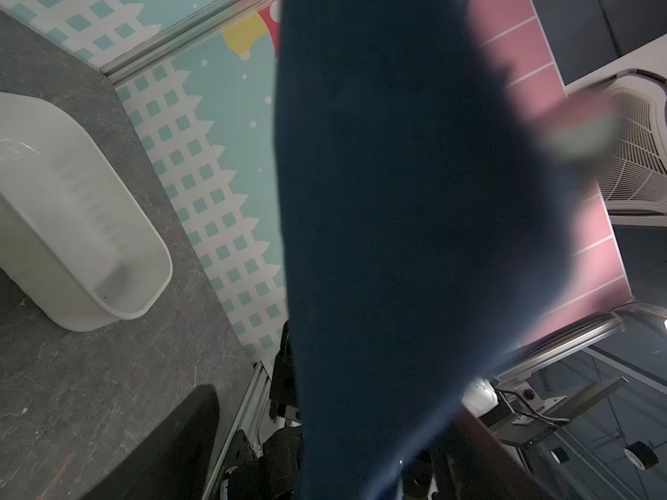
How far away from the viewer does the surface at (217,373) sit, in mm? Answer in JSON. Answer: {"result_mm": 525}
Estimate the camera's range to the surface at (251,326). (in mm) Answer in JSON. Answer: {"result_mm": 708}
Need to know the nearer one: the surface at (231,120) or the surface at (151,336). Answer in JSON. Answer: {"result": "surface at (151,336)"}
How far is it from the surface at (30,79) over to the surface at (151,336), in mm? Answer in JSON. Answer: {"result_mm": 388}
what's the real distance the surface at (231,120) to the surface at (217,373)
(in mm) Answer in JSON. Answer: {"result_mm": 525}
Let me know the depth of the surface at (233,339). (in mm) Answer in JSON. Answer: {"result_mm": 634}
